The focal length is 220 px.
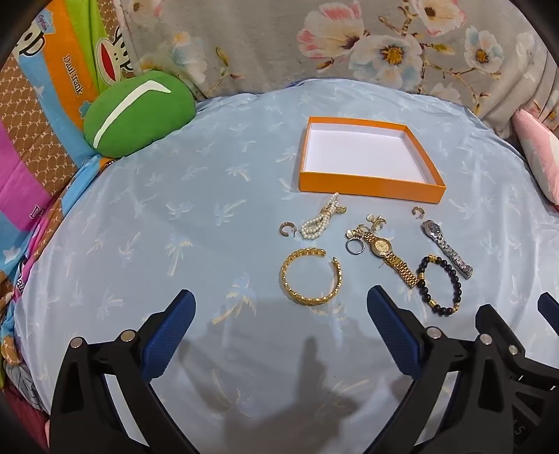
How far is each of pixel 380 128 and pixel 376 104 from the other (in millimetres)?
127

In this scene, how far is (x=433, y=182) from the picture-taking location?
0.26 metres

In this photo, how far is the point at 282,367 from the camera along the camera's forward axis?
0.15m

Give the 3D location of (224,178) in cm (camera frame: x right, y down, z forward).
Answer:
(-8.6, -7.6, 32.2)

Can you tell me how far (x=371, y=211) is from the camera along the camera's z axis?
249mm

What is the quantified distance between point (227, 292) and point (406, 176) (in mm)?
301

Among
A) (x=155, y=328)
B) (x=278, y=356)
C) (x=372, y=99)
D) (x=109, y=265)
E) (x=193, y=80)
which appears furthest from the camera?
(x=193, y=80)

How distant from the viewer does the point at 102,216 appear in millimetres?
296

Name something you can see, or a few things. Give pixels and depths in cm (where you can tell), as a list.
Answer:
- pearl bracelet (320,220)
- silver watch (445,248): 19.5 cm
- empty orange box (370,193): 26.0 cm
- black bead bracelet (440,285)
- gold watch (390,257): 19.9 cm
- gold bangle (311,278)

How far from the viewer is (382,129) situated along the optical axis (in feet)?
1.21

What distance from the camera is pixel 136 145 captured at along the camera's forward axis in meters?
0.46

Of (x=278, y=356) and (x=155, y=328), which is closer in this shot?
(x=155, y=328)

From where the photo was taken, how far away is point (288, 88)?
0.52 metres

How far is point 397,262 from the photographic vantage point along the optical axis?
19.2cm

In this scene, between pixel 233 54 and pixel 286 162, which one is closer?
pixel 286 162

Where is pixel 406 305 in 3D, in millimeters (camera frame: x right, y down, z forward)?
(119, 74, 167)

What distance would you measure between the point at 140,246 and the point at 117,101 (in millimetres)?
491

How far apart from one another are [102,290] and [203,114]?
50.6 cm
